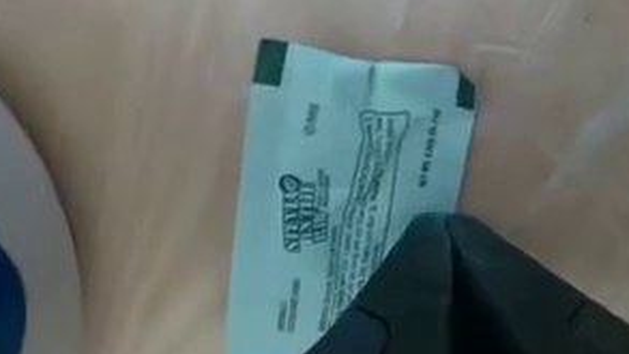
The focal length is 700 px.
Which is nearer to the camera, would you say: point (254, 198) or point (492, 314)? Tell me briefly. Point (492, 314), I think.
Camera-to-point (119, 288) range? Tell me briefly. 122 millimeters from the camera.
How far do you reckon point (492, 314) is from point (481, 314)? Tell me briefly. I'd say 5 millimeters.
How far is point (612, 352) located from point (280, 74)? Tell me briefly. They're about 54 millimeters apart.
Distance from camera: which is greater, point (612, 352) or point (357, 108)? Tell me briefly. I'd go with point (357, 108).
how about point (280, 74), is it farther than 70 millimeters from the camera yes
I need to know: is point (481, 314) over 200 millimeters from the camera? no
